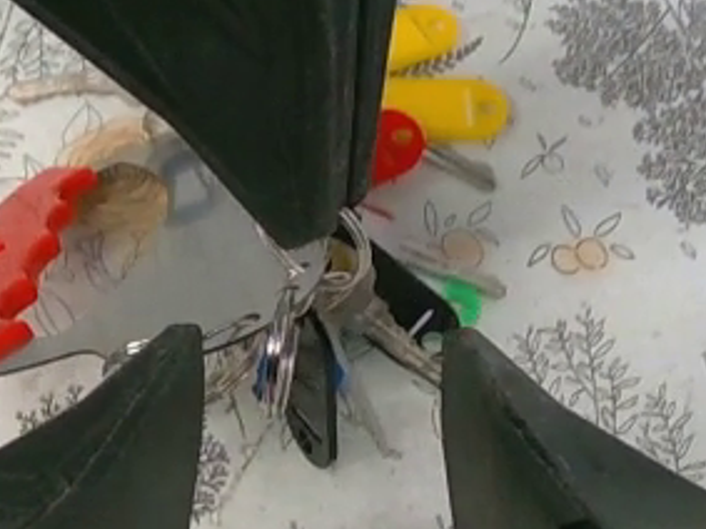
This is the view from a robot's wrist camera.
**Question:** Give me the range from the camera to the spot at [248, 318]. In meters, please. No need to be exact.
**Answer:** 0.24 metres

**Question:** Could you estimate how far the spot at [535, 123] is from the camera in meters? No need to be exact.
**Answer:** 0.30 metres

**Question:** the spot at [505, 215] or the spot at [125, 58] nearer to camera
**Answer:** the spot at [125, 58]

**Question:** The spot at [662, 218] or the spot at [101, 497]: which one is farther away from the camera?
**Answer:** the spot at [662, 218]

**Question:** Give me the depth of the spot at [280, 218]. In meters, please. No need to be exact.
**Answer:** 0.15 metres

